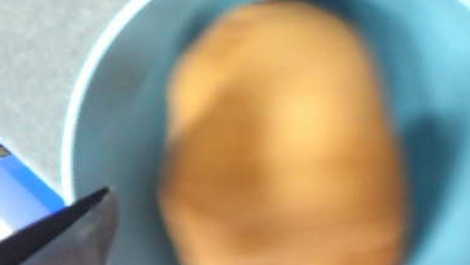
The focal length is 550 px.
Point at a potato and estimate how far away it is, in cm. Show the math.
Position in the image: (282, 201)
Opposite edges: (165, 157), (402, 175)
Size in the image = √((402 - 165)² + (175 - 157)²) = 238 px
Real size ≈ 6.1 cm
Depth = focal length · real size / size in the image = 550 · 6.1 / 238 = 14.1 cm
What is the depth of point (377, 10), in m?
0.16
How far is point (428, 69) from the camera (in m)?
0.17
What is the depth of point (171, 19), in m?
0.14
